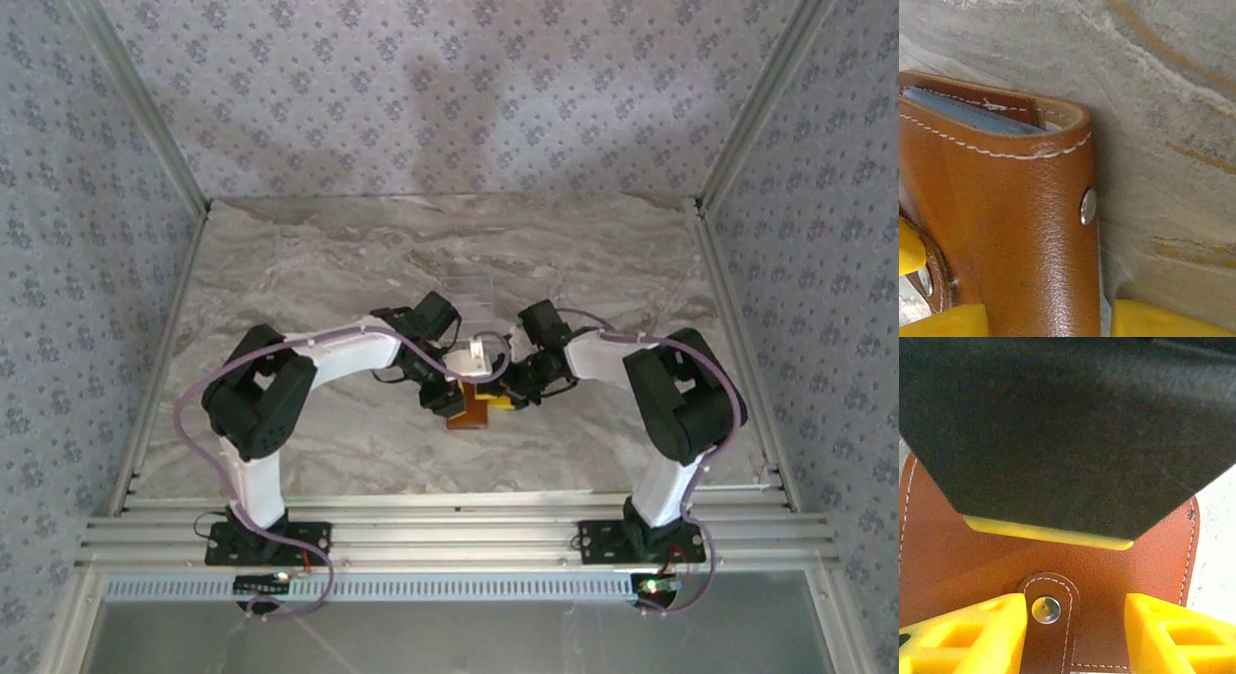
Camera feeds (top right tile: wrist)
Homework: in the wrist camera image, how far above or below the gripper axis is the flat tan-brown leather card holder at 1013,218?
up: 3.3 centimetres
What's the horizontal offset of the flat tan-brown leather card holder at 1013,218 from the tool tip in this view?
left: 0.7 centimetres
